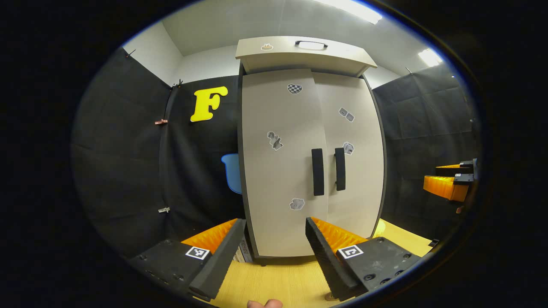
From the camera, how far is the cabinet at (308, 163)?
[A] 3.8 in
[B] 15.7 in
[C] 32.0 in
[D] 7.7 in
B

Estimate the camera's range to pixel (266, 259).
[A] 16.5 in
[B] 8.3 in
A

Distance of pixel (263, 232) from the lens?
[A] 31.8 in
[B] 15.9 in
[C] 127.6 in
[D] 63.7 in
B

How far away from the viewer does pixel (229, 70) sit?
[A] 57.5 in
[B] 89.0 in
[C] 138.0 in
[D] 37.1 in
D

